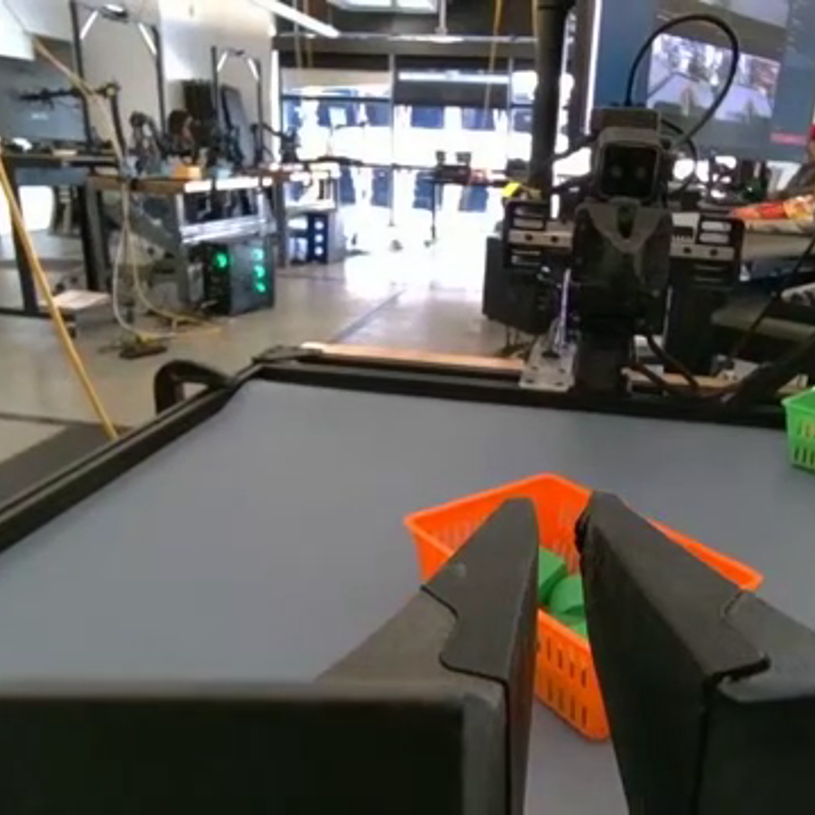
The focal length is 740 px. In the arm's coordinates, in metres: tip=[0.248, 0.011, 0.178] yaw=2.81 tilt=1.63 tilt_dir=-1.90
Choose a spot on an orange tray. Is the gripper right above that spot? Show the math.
Orange tray: at (442, 524)
Where the gripper would land: below the image
Error right in the image ≈ -0.032 m
Error up in the image ≈ 0.270 m
Image right, in the arm's axes = (cos(yaw), sin(yaw)) = (cos(2.81), sin(2.81)) = (-0.946, 0.326)
Image up, in the arm's axes = (-sin(yaw), cos(yaw)) = (-0.326, -0.946)
Move = error right × image right + error up × image up = -0.032 × (-0.946, 0.326) + 0.270 × (-0.326, -0.946) = (-0.058, -0.266) m
New position = tip + move = (0.248, 0.011) + (-0.058, -0.266) = (0.190, -0.255) m
Length of the move = √((-0.058)² + (-0.266)²) = 0.272 m
Lined up (within 0.02 m)? 0.272 ≥ 0.02, so no
